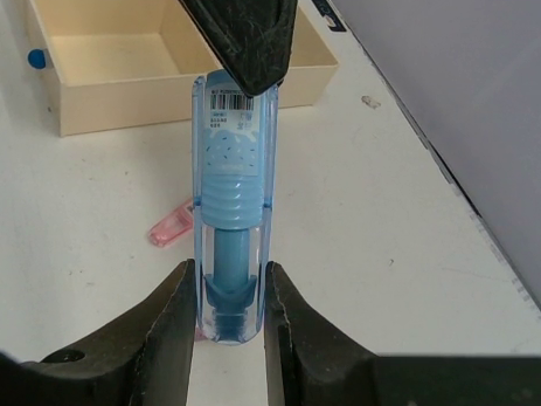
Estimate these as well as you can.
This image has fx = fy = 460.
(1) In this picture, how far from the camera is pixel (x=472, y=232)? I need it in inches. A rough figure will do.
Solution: Depth: 24 in.
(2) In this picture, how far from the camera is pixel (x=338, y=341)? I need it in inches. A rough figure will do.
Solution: Depth: 3 in.
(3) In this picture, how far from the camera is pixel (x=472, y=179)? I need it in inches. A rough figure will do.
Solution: Depth: 27 in.
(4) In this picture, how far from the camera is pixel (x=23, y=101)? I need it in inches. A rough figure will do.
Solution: Depth: 18 in.
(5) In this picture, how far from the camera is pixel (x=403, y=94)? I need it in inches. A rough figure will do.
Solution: Depth: 30 in.
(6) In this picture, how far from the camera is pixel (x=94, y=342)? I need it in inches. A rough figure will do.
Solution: Depth: 3 in.
